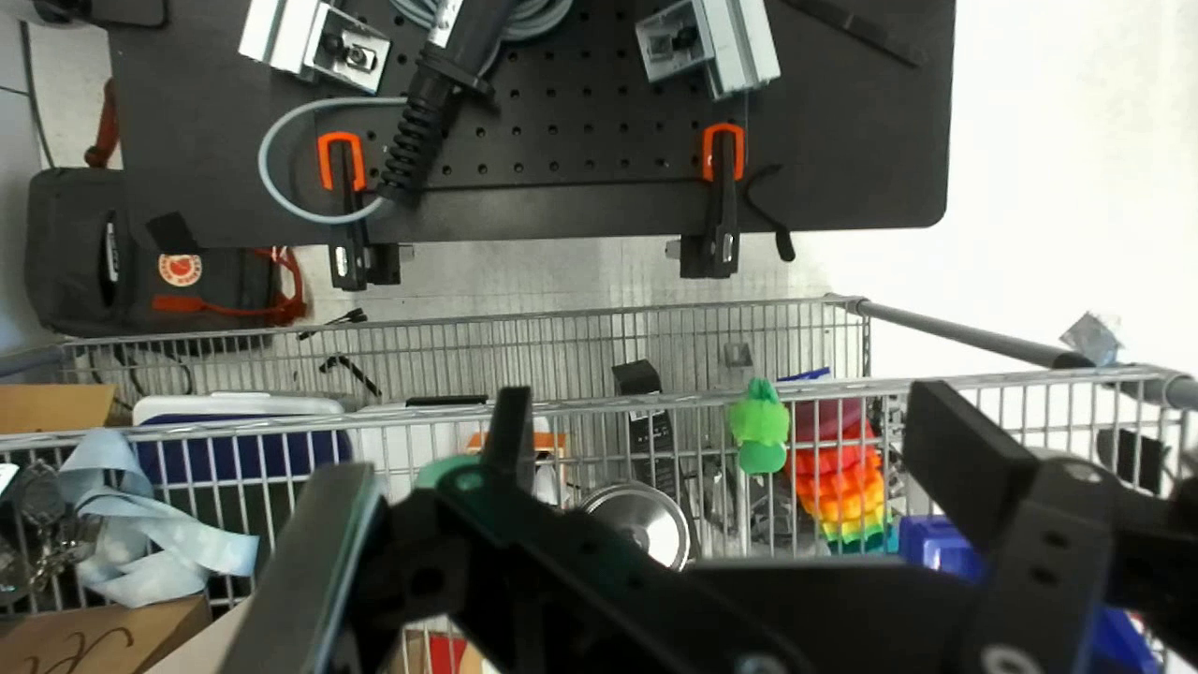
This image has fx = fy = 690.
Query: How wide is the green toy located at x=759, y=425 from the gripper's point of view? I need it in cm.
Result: 4.6 cm
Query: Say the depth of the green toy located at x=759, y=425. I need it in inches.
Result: 21.3 in
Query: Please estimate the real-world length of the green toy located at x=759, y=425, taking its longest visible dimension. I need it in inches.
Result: 3.0 in
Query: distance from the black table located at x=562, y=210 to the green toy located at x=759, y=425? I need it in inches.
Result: 8.9 in
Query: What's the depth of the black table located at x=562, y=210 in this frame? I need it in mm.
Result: 513 mm
